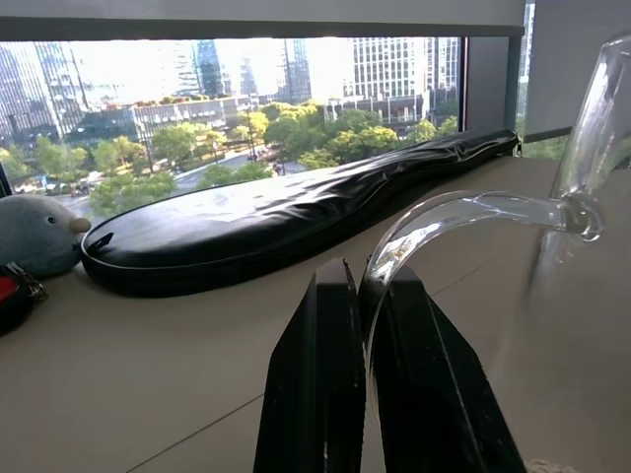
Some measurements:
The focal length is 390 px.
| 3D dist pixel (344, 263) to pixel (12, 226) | 34.9 centimeters. |
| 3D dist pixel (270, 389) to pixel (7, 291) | 28.8 centimeters. |
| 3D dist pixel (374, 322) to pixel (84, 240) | 33.2 centimeters. |
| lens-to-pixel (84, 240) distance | 33.3 centimeters. |
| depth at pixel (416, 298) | 7.5 centimeters. |
